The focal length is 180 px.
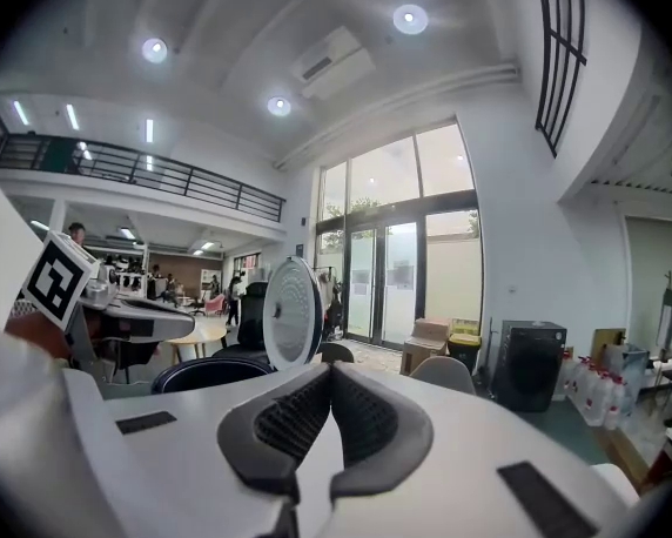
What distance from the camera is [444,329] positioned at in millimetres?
2372

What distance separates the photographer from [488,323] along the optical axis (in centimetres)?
213.7

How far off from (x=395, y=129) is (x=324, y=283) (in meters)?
4.061

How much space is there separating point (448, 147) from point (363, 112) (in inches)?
79.95

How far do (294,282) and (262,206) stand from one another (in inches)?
217.04

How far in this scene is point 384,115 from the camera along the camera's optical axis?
340.6 cm

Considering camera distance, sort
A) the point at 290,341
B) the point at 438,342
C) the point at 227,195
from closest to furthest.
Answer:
the point at 290,341
the point at 438,342
the point at 227,195

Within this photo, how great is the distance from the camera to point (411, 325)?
126.08 inches

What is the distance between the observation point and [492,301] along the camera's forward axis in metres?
2.146

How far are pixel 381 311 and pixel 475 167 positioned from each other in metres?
3.281

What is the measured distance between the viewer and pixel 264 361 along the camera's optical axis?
5.227 feet

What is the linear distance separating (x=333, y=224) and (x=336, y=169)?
174.4 cm

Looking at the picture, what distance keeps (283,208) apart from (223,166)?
223.6 cm

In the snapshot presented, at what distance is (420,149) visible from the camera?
3.315 meters

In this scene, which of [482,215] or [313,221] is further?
[313,221]

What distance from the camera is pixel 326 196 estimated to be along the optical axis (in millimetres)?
5036

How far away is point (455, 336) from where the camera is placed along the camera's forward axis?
2.321 m

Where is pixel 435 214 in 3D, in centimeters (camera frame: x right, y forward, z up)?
(188.2, 309.8, 104.6)

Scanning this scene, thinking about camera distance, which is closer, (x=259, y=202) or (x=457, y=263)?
(x=457, y=263)

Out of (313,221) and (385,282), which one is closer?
(385,282)

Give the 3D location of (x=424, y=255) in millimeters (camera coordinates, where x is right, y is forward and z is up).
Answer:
(1660, 3164, 261)

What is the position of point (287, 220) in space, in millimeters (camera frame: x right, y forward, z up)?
(-1536, 5459, 1553)

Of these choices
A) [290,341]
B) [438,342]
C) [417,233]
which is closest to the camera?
[290,341]
